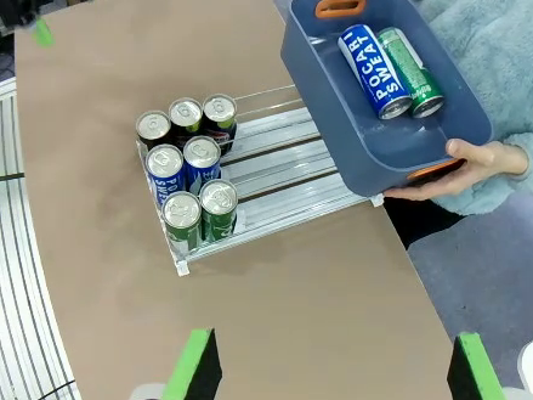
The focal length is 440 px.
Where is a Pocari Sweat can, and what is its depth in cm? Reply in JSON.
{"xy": [375, 68], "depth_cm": 55.7}
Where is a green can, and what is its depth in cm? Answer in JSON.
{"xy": [409, 73], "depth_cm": 56.6}
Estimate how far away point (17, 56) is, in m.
0.717
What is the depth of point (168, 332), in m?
0.622
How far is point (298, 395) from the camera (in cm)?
63.5
